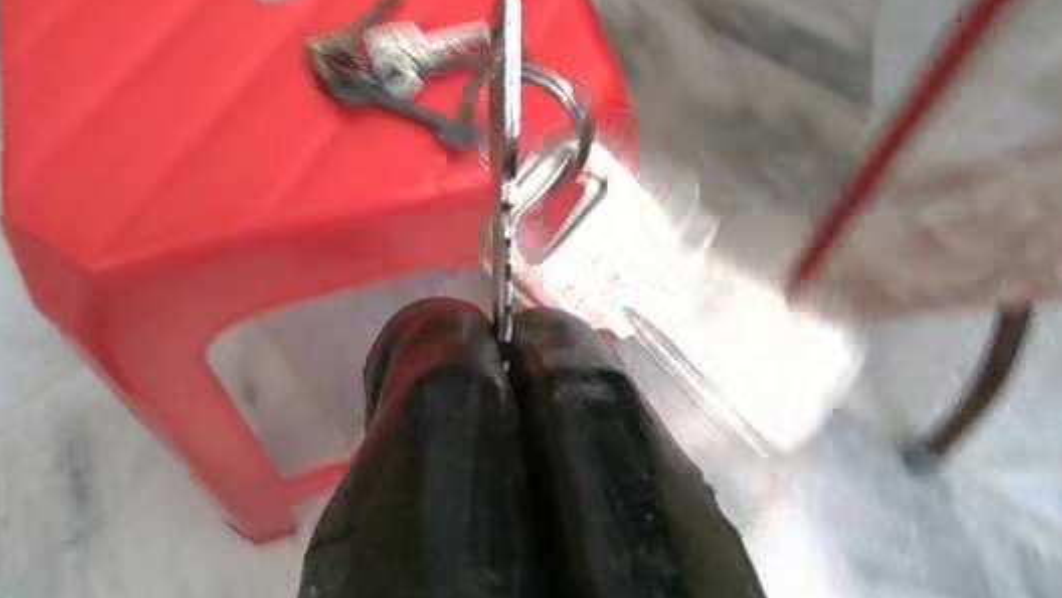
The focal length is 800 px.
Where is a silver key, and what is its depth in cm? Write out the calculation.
Location: (409, 55)
Edge pixels: (371, 60), (471, 60)
Apparent size = 471 − 371 = 100 px
Physical size ≈ 4.1 cm
Distance = focal length × physical size / apparent size = 800 × 4.1 / 100 = 32.8 cm
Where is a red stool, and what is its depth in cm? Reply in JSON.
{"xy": [194, 192], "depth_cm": 31.6}
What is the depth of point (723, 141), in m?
0.823
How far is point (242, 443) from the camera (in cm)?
48.3
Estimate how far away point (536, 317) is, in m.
0.089
